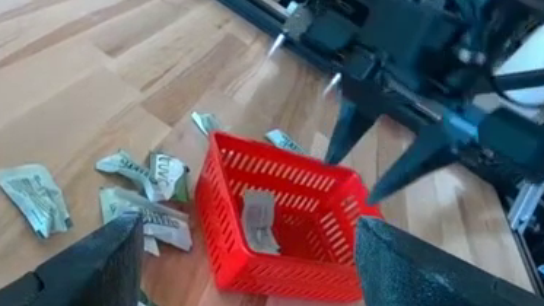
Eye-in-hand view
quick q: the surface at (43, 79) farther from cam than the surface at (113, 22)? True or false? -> false
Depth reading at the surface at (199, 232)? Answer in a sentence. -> Looking through the camera, the surface at (199, 232) is about 34.1 centimeters away.
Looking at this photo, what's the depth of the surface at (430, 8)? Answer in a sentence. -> The range from the camera to the surface at (430, 8) is 29.0 centimeters.
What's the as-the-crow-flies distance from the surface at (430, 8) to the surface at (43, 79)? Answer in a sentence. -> The distance from the surface at (430, 8) to the surface at (43, 79) is 28.8 centimeters.
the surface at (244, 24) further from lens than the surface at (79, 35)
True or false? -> true
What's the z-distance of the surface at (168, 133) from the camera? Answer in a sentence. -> The estimated depth of the surface at (168, 133) from the camera is 40.6 centimeters.
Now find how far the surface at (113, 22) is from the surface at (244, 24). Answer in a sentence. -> Measured point to point, the surface at (244, 24) and the surface at (113, 22) are 26.8 centimeters apart.
